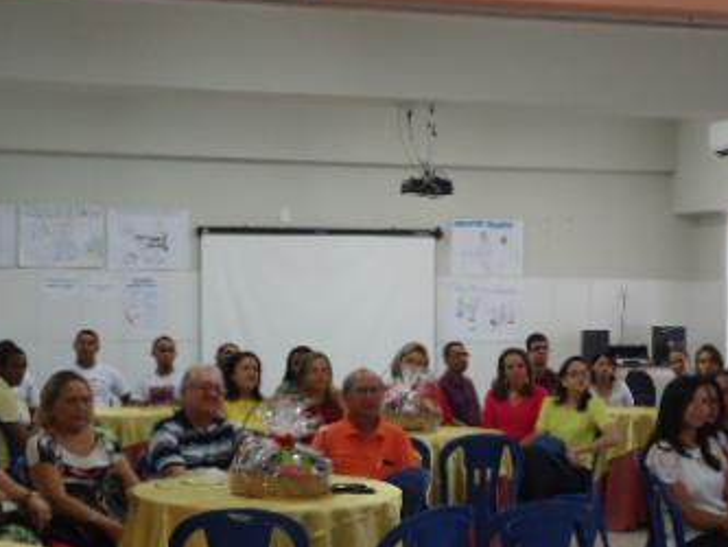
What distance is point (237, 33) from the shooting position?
8811mm

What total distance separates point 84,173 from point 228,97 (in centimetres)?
135

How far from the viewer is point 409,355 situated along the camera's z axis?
29.0 ft

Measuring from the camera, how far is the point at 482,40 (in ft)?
29.7

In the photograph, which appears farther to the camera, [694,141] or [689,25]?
[694,141]

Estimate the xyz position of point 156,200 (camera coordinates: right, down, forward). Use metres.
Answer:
(-1.73, -0.61, 11.98)

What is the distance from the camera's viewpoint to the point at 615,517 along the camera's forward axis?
345 inches

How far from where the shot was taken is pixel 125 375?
11.8 metres

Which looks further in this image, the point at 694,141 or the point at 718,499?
the point at 694,141

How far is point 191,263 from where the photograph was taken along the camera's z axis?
1199 centimetres

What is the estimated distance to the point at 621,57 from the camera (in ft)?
30.1

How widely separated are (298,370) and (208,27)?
239 centimetres

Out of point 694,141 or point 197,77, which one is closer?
point 197,77

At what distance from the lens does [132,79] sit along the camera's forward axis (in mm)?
8760

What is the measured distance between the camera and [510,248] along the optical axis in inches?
493

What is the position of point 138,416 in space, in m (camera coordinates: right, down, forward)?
(-1.34, 0.86, 8.46)

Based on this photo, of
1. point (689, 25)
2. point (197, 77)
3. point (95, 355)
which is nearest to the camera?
point (689, 25)

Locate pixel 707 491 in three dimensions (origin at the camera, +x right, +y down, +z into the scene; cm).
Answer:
(138, 87, 553)

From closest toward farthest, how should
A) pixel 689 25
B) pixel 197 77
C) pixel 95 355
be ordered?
pixel 689 25 → pixel 197 77 → pixel 95 355

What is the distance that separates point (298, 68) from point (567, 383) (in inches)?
104

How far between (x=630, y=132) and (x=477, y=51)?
406 centimetres

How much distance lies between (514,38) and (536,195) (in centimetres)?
367

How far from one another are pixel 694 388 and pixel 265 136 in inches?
275
